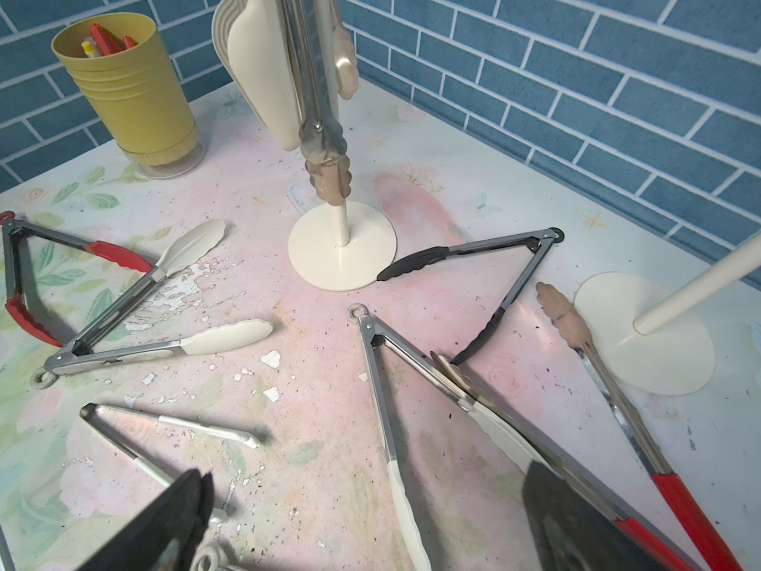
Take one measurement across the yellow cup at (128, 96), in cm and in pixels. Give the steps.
Real span ≈ 10.9 cm
Opposite edges: (100, 117), (172, 66)
Span in pixels = √((172 - 100)² + (117 - 66)²) = 88 px
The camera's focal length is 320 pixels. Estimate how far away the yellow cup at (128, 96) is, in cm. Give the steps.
Distance = focal length · real span / span in pixels = 320 · 10.9 / 88 = 39.6 cm
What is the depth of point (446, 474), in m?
0.293
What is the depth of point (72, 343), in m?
0.339
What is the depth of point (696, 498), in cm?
28.3
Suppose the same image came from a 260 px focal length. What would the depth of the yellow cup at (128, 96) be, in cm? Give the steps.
Distance = focal length · real span / span in pixels = 260 · 10.9 / 88 = 32.2 cm
